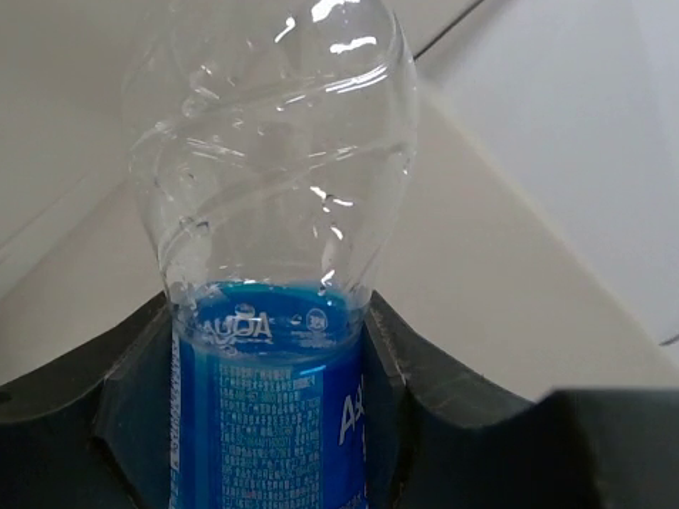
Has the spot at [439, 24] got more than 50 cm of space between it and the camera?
Yes.
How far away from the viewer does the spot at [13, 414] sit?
6.2 cm.
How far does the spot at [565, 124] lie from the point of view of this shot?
115.5 cm.
